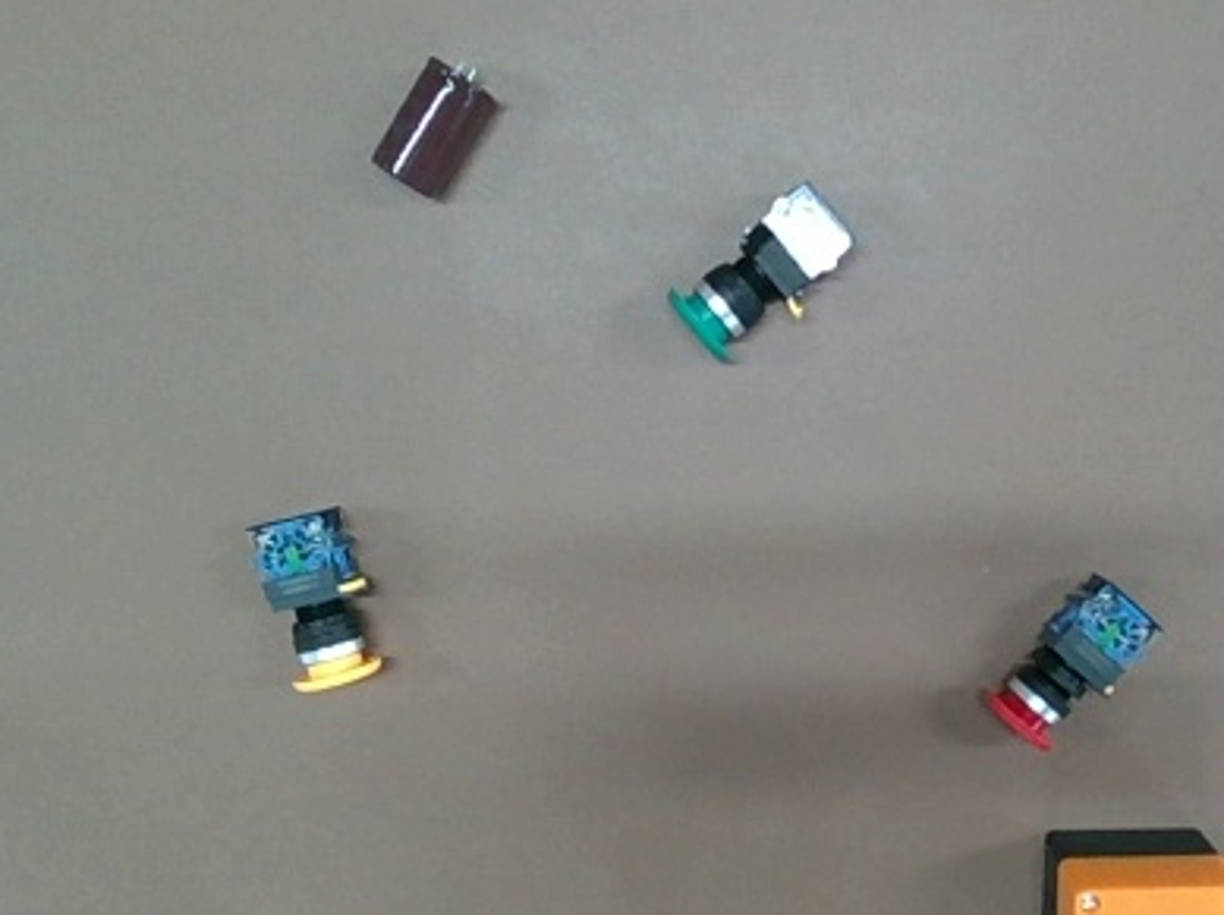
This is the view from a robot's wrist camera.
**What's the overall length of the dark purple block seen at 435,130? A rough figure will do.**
around 2 in

